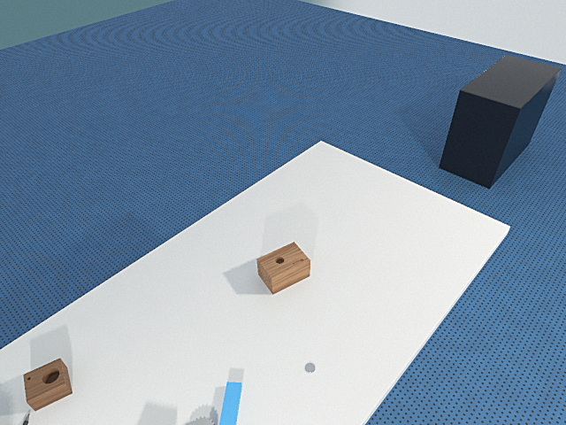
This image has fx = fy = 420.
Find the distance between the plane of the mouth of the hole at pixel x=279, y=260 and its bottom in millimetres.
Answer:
14
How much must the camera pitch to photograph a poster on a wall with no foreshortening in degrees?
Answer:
42
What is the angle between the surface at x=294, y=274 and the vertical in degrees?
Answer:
0
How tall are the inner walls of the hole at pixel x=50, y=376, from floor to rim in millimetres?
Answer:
21
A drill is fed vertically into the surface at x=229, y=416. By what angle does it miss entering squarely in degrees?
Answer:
0
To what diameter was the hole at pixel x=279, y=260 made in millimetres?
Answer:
19
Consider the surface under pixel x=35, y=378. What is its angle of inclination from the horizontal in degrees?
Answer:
0
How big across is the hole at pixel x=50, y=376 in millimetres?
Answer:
29
